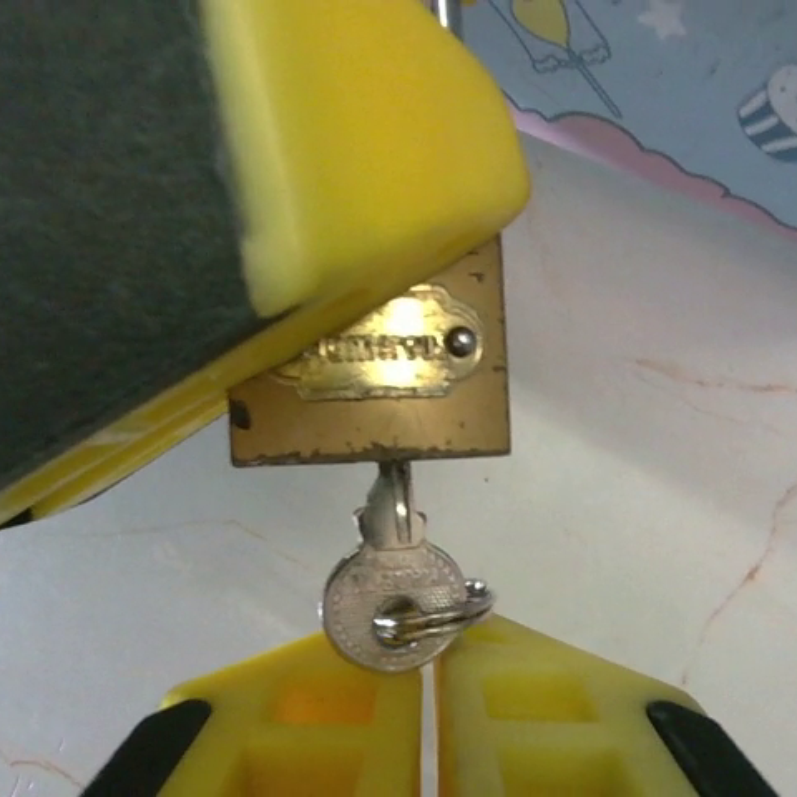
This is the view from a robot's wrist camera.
Reaching the key seen at (392, 603) means the fingers travel 0.4 cm left, 2.2 cm up and 1.8 cm back.
You point straight at the padlock seen at (371, 397) after moving 0.6 cm left and 4.3 cm up.
